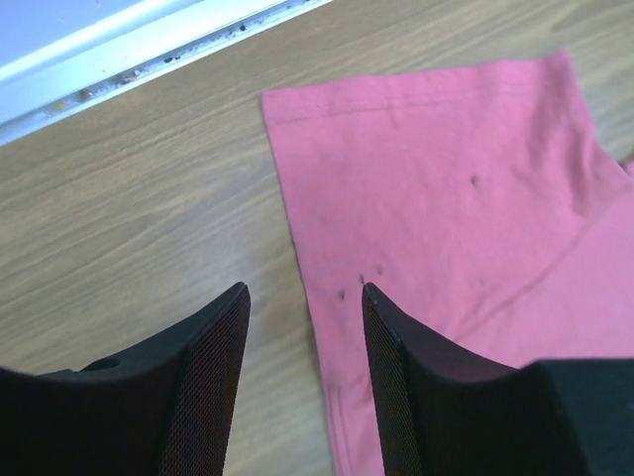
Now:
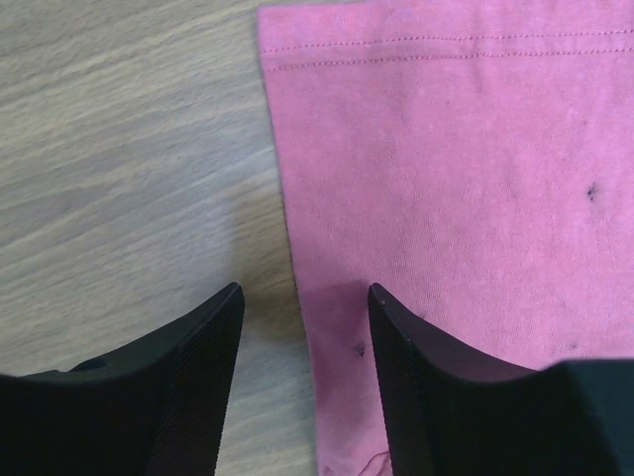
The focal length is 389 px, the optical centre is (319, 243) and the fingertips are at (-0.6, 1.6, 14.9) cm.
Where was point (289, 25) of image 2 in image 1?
[280, 99]
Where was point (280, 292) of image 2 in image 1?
[284, 265]
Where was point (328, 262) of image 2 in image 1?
[316, 239]
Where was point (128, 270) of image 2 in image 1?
[184, 262]
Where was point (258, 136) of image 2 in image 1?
[261, 169]
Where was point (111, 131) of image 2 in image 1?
[170, 176]
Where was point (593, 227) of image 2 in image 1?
[478, 201]
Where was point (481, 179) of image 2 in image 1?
[405, 178]
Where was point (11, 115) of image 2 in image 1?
[109, 173]
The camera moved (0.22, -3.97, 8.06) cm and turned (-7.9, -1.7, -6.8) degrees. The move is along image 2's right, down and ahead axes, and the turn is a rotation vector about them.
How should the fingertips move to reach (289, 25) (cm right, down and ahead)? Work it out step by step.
In image 1: (280, 99)
Lens distortion: too large to triangulate
Estimated depth ~ 13.5 cm
Right of the camera = (x - centre x) * depth / focal length = (289 - 319) * 13.5 / 389 = -1.0 cm
Down from the camera = (y - centre y) * depth / focal length = (25 - 243) * 13.5 / 389 = -7.6 cm
Offset = (right, down, depth) - fingertips = (-1.0, -7.6, 13.5) - (-0.6, 1.6, 14.9) = (-0.4, -9.2, -1.4) cm
Would closing now pinch that exact spot? no
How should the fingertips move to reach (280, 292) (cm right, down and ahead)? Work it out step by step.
In image 1: (284, 265)
Lens distortion: small
Without the rotation = (284, 265) rotated by (7.9, 1.7, 6.8) degrees = (296, 208)
Parallax in y = 208 - 292 = -84 px
Pixels from centre = 208 - 243 = -35 px
Depth = (focal length * move down - pixels from centre * move ahead) / parallax = (389 * (-3.97) - (-35) * 8.06) / (-84) = (-1544.33 - (-282.1)) / (-84) = -1262.23 / (-84) = 15.0 cm
Right of the camera = (x - centre x) * depth / focal length = (280 - 319) * 15.0 / 389 = -1.5 cm
Down from the camera = (y - centre y) * depth / focal length = (292 - 243) * 15.0 / 389 = 1.9 cm
Offset = (right, down, depth) - fingertips = (-1.5, 1.9, 15.0) - (-0.6, 1.6, 14.9) = (-0.9, 0.3, 0.1) cm
Would closing now pinch that exact spot? yes
